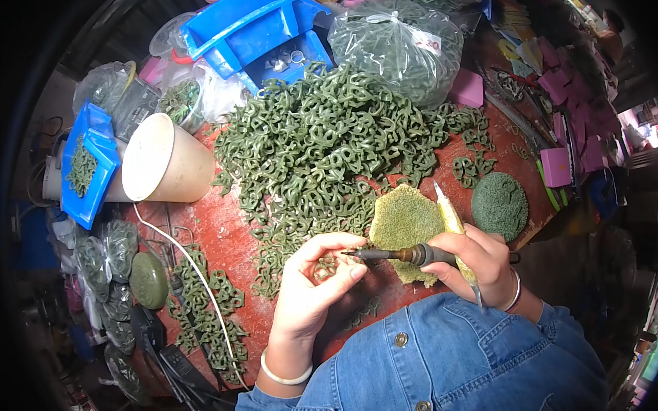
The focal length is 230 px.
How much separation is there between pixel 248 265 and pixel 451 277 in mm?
266

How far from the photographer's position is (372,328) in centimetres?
23.7

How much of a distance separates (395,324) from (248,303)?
0.698 ft

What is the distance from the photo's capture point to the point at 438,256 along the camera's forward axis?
19.9 cm

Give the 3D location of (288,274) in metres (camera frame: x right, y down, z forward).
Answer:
(-0.044, 0.072, 0.226)

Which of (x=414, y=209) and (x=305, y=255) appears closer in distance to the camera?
(x=305, y=255)

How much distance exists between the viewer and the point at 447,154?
29.3cm

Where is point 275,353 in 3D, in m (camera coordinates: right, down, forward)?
(-0.067, 0.171, 0.218)

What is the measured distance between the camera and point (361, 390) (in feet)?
0.53

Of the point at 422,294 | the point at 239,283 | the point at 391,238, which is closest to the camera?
the point at 391,238

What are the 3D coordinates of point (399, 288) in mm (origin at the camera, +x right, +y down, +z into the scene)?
(95, 113, 281)

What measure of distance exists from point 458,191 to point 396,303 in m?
0.18

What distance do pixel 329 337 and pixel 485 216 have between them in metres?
0.28

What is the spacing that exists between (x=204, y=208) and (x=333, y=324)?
264 mm

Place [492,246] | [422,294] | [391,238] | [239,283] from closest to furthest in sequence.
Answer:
[492,246] → [391,238] → [422,294] → [239,283]

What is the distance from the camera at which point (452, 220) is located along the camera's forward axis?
0.663 ft

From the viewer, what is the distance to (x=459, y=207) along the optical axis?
0.929ft

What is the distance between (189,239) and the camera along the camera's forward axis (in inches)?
12.49

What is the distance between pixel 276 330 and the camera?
8.50 inches

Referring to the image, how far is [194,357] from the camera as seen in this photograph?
0.30 metres

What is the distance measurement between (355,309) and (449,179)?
227 millimetres

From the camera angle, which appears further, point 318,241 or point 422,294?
point 422,294

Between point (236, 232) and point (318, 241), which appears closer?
point (318, 241)
